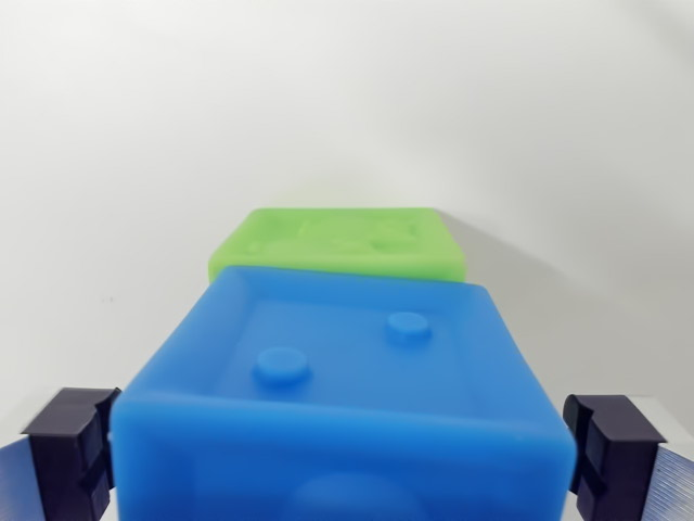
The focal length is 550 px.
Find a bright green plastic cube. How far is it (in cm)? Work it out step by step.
Position in the image: (408, 243)
Opposite edges: (224, 243), (457, 244)
Span in the image = √((457 - 224)² + (244 - 243)²) = 233 px
Physical span ≈ 5.2 cm
Distance = focal length × physical span / span in the image = 550 × 5.2 / 233 = 12.3 cm
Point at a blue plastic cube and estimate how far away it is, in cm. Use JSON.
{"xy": [425, 384], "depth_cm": 7.4}
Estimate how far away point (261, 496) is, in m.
0.068
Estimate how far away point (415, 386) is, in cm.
7.4
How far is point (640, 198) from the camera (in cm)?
15.7
